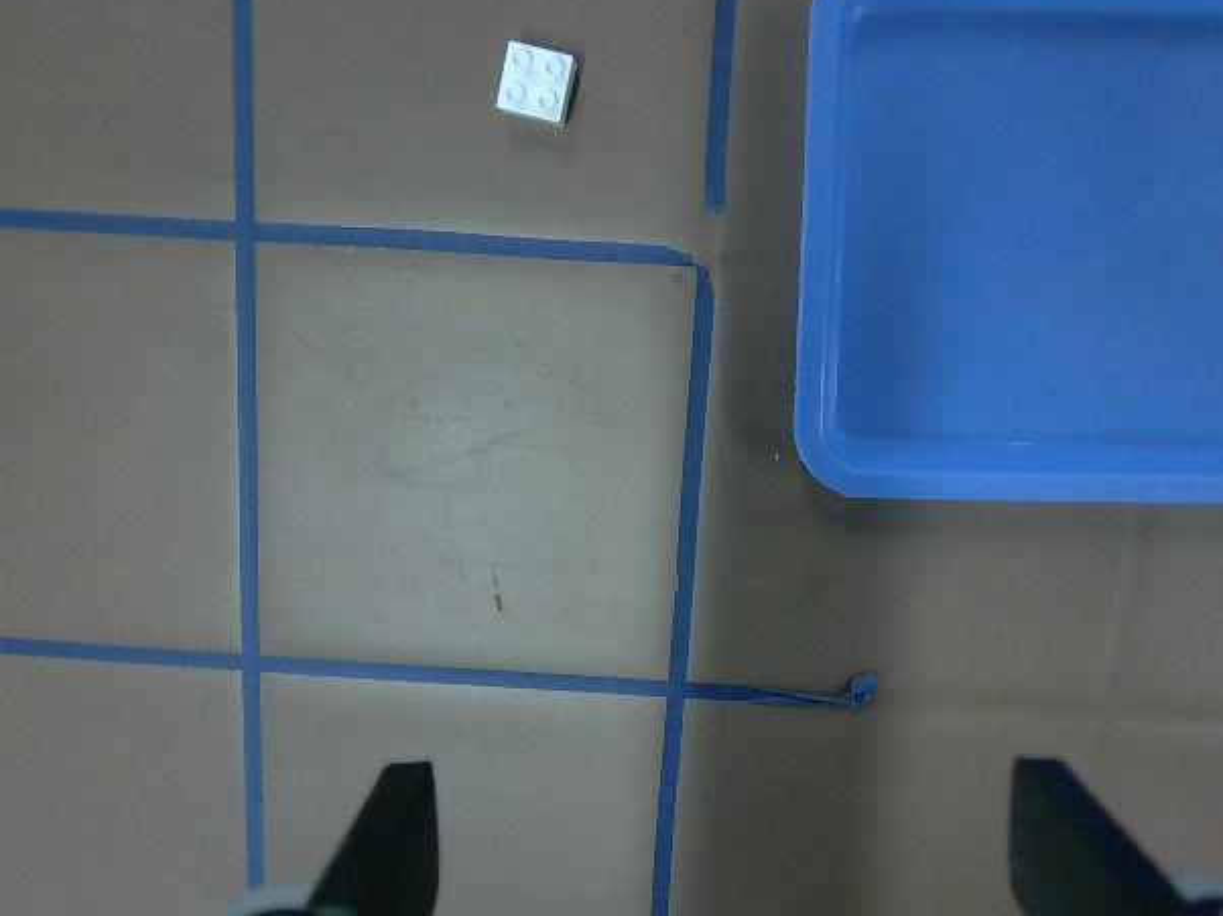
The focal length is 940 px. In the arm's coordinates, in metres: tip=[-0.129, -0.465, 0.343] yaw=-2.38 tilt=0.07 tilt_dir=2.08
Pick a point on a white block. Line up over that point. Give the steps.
White block: pixel (535, 92)
Spot straight below the gripper: (691, 425)
Offset right in the picture ≈ -0.077 m
Offset up in the picture ≈ 0.169 m
Picture right, in the arm's axes = (cos(yaw), sin(yaw)) = (cos(-2.38), sin(-2.38)) = (-0.724, -0.690)
Picture up, in the arm's axes = (-sin(yaw), cos(yaw)) = (0.690, -0.724)
Move = offset right * picture right + offset up * picture up = -0.077 * (-0.724, -0.690) + 0.169 * (0.690, -0.724) = (0.172, -0.069) m
Target = tip + move = (-0.129, -0.465) + (0.172, -0.069) = (0.043, -0.534) m
Distance to move = sqrt(0.172^2 + (-0.069)^2) = 0.185 m
Lined up before the move (within 0.02 m)? 0.185 >= 0.02, so no
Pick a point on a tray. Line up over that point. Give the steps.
Tray: pixel (1049, 291)
Spot straight below the gripper: (691, 425)
Offset right in the picture ≈ 0.184 m
Offset up in the picture ≈ 0.070 m
Picture right, in the arm's axes = (cos(yaw), sin(yaw)) = (cos(-2.38), sin(-2.38)) = (-0.724, -0.690)
Picture up, in the arm's axes = (-sin(yaw), cos(yaw)) = (0.690, -0.724)
Move = offset right * picture right + offset up * picture up = 0.184 * (-0.724, -0.690) + 0.070 * (0.690, -0.724) = (-0.085, -0.178) m
Target = tip + move = (-0.129, -0.465) + (-0.085, -0.178) = (-0.214, -0.643) m
Distance to move = sqrt((-0.085)^2 + (-0.178)^2) = 0.197 m
Lined up before the move (within 0.02 m)? 0.197 >= 0.02, so no
